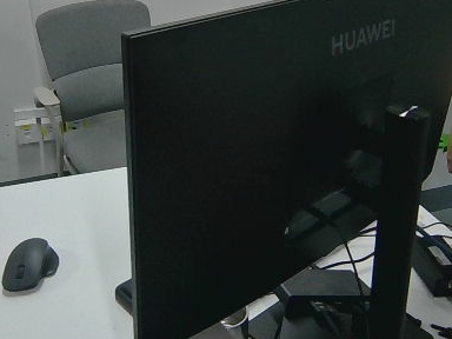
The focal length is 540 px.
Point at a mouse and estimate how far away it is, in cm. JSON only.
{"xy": [33, 260], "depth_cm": 81.3}
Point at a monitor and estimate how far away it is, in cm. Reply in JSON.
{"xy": [258, 145], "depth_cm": 48.9}
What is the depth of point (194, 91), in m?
0.420
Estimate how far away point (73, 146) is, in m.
1.922
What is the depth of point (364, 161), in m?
0.617
